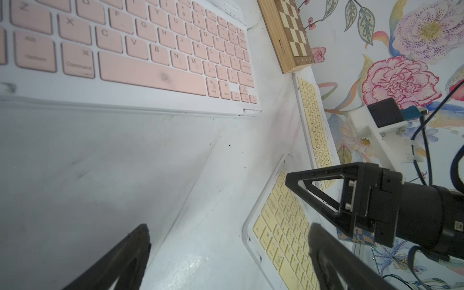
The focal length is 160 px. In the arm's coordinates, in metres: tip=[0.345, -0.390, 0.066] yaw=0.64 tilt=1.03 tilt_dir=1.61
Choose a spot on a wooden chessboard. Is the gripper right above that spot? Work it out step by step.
Wooden chessboard: at (282, 20)
Where the gripper would land: (187, 224)
Error right in the image ≈ 0.142 m
Error up in the image ≈ 0.299 m
Image right, in the arm's axes = (cos(yaw), sin(yaw)) = (cos(0.64), sin(0.64)) = (0.802, 0.597)
Image up, in the arm's axes = (-sin(yaw), cos(yaw)) = (-0.597, 0.802)
Move = error right * image right + error up * image up = 0.142 * (0.802, 0.597) + 0.299 * (-0.597, 0.802) = (-0.065, 0.325) m
Target = tip + move = (0.345, -0.390) + (-0.065, 0.325) = (0.280, -0.065) m
Length of the move = sqrt((-0.065)^2 + 0.325^2) = 0.331 m
Lined up (within 0.02 m)? 0.331 >= 0.02, so no
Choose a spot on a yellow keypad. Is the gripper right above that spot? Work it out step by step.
Yellow keypad: at (313, 115)
Where the gripper would land: (187, 224)
Error right in the image ≈ 0.299 m
Error up in the image ≈ 0.187 m
Image right, in the arm's axes = (cos(yaw), sin(yaw)) = (cos(0.64), sin(0.64)) = (0.802, 0.597)
Image up, in the arm's axes = (-sin(yaw), cos(yaw)) = (-0.597, 0.802)
Move = error right * image right + error up * image up = 0.299 * (0.802, 0.597) + 0.187 * (-0.597, 0.802) = (0.128, 0.328) m
Target = tip + move = (0.345, -0.390) + (0.128, 0.328) = (0.473, -0.062) m
Length of the move = sqrt(0.128^2 + 0.328^2) = 0.352 m
Lined up (within 0.02 m)? 0.352 >= 0.02, so no
